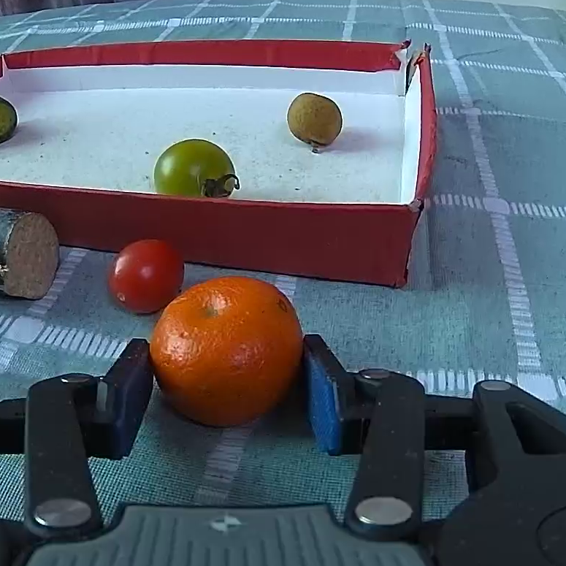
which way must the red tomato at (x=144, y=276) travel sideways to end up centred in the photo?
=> Right.
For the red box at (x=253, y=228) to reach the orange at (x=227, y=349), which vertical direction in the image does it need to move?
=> Down.
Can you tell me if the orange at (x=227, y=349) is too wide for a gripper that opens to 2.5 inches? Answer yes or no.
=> No.
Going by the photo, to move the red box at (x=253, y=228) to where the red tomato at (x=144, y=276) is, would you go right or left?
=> Left.
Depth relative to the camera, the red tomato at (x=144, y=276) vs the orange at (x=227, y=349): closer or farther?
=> Farther.
